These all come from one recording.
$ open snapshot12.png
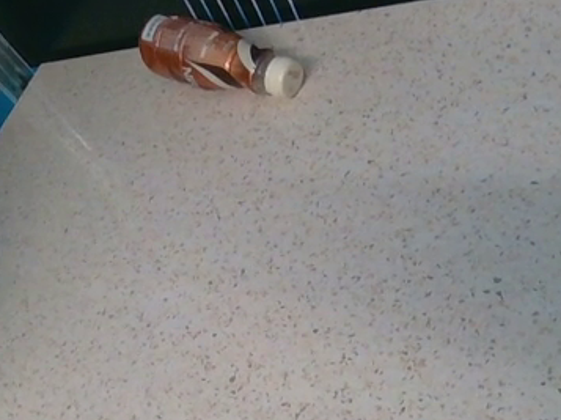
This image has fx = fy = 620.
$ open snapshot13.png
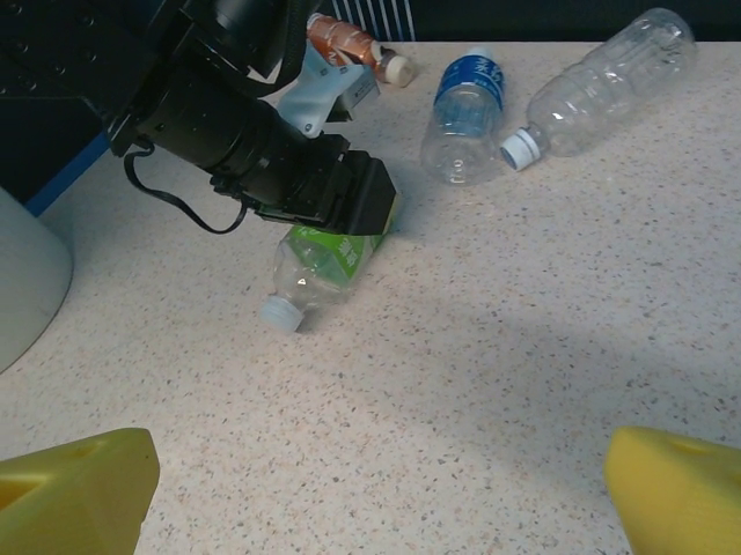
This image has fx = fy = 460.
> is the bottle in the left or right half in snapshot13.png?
Right.
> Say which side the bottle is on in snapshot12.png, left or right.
Left.
